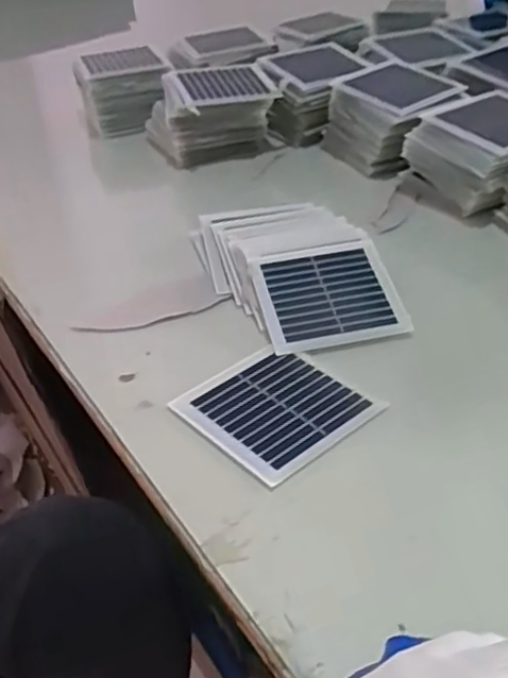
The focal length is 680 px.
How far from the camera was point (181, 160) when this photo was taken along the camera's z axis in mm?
709

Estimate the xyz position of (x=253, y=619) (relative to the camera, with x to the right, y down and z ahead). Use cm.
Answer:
(0.0, 12.5, 29.3)

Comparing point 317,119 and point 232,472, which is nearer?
point 232,472

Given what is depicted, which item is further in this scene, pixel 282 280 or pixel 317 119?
pixel 317 119

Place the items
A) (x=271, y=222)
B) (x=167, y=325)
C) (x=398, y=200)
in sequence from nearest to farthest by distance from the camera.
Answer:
(x=167, y=325)
(x=271, y=222)
(x=398, y=200)

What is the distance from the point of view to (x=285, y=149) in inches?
29.14

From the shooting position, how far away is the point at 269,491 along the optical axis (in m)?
0.352

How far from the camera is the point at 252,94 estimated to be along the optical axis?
68.9 cm

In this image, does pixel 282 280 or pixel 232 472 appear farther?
pixel 282 280

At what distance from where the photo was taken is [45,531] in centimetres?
36.4

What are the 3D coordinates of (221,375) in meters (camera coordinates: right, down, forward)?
(-0.020, 0.024, 0.432)

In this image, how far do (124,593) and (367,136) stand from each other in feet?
1.616

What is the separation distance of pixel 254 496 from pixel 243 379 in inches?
3.70

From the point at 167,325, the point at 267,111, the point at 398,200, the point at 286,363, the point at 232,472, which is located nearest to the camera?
the point at 232,472

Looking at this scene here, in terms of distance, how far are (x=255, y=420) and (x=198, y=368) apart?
0.067m

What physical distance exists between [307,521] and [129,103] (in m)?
0.577

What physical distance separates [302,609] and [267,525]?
5.0 cm

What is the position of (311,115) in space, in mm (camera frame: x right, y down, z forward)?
(59, -225, 726)

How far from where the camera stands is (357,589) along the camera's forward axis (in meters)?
0.303

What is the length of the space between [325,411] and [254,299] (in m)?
0.124

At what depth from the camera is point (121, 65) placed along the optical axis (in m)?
0.779

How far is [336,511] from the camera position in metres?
0.341

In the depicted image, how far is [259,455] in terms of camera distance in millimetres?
371
